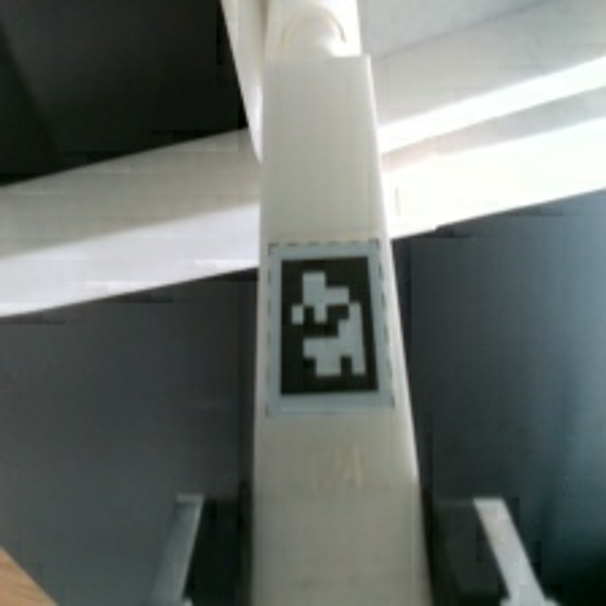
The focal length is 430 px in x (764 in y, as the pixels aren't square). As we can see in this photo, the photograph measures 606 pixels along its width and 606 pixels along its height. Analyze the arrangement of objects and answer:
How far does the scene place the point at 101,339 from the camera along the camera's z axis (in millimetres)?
262

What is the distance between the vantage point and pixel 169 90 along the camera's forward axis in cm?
18.4

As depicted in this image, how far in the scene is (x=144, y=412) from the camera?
0.296m

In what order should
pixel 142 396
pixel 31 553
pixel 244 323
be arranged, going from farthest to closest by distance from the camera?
pixel 31 553 > pixel 142 396 > pixel 244 323

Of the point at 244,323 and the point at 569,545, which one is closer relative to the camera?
the point at 244,323

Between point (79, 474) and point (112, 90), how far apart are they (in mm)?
217

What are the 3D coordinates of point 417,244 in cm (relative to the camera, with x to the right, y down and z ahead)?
(5.8, -1.6, 22.6)

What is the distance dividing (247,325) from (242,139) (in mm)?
85

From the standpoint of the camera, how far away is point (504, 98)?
0.518 ft

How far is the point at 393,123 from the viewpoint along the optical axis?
6.35 inches

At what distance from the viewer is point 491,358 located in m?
0.266

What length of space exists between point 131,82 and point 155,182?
25 mm

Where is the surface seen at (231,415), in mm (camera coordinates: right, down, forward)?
(-53, 46, 298)

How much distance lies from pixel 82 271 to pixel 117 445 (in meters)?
0.150

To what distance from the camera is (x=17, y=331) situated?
259mm

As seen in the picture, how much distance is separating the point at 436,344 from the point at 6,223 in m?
0.228

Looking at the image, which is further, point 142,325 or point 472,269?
point 142,325

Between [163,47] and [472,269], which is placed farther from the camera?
[472,269]

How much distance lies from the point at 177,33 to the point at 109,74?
0.033 meters

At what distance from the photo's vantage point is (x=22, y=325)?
0.257 m

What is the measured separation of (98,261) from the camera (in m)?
0.184

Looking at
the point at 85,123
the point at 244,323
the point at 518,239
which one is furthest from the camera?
the point at 244,323

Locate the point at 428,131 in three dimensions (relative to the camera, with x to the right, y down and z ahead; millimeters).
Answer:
(46, -36, 163)
